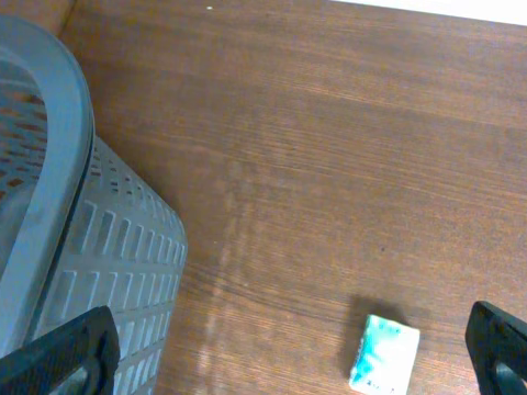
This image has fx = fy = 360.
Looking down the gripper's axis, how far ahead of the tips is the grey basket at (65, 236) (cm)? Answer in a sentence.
The approach depth from the fingertips to the grey basket is about 6.0 centimeters.
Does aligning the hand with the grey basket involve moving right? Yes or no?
no
